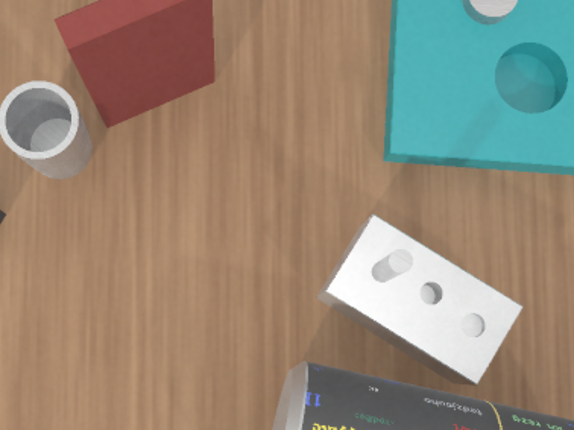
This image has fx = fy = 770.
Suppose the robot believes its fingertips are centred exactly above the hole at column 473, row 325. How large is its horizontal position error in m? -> 0.10
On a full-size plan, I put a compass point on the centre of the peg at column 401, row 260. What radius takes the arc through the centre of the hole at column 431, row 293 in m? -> 0.02
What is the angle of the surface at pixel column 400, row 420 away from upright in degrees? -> 53
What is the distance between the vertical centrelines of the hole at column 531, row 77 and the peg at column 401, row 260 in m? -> 0.11
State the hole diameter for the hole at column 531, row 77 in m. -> 0.03
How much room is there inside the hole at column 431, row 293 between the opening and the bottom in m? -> 0.01
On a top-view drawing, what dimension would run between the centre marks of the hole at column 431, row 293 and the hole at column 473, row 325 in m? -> 0.02
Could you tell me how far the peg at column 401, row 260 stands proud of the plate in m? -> 0.03
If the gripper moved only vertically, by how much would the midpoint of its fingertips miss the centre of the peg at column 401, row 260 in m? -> 0.09
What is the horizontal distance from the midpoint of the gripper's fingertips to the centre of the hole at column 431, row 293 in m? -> 0.10
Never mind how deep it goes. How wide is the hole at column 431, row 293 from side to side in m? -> 0.01
